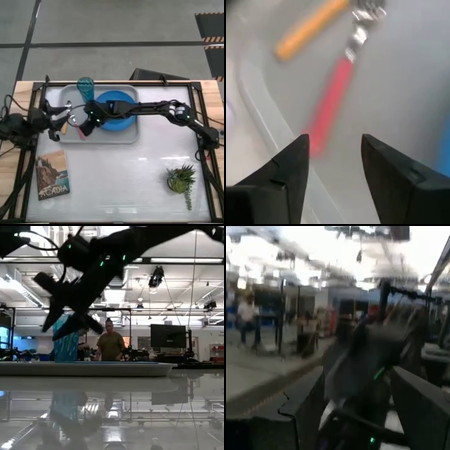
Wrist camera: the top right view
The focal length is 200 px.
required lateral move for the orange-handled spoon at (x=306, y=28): left
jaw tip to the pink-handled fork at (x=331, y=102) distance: 3.7 in
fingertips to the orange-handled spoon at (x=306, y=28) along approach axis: 5.6 in
